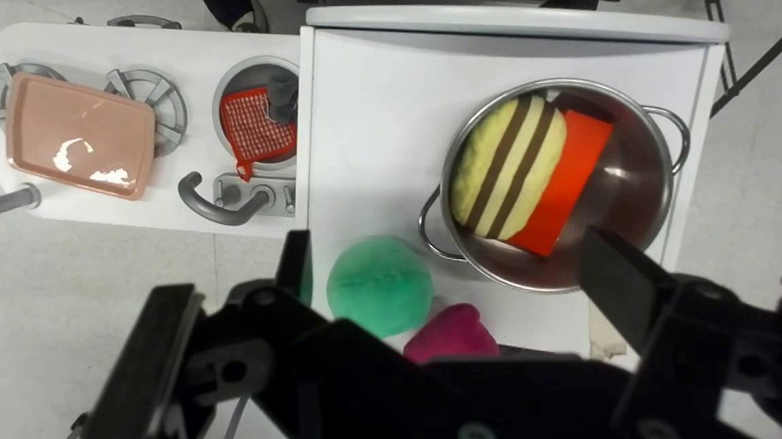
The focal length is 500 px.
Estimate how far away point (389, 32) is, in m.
0.323
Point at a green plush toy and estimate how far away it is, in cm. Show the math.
Pixel: (379, 285)
Edge pixels: (335, 263), (429, 307)
Apparent size = √((429 − 335)² + (307 − 263)²) = 104 px
Actual size ≈ 6.6 cm
Depth = focal length × actual size ÷ apparent size = 500 × 6.6 ÷ 104 = 31.7 cm
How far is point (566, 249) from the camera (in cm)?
32.7
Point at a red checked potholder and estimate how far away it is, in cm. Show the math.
Pixel: (261, 138)
Edge pixels: (247, 90), (269, 158)
Apparent size = √((269 − 247)² + (158 − 90)²) = 71 px
Actual size ≈ 10.6 cm
Depth = focal length × actual size ÷ apparent size = 500 × 10.6 ÷ 71 = 74.6 cm
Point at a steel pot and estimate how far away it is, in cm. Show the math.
Pixel: (623, 203)
Edge pixels: (514, 287), (595, 83)
Apparent size = √((595 − 514)² + (287 − 83)²) = 219 px
Actual size ≈ 12.2 cm
Depth = focal length × actual size ÷ apparent size = 500 × 12.2 ÷ 219 = 27.9 cm
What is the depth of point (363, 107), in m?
0.335
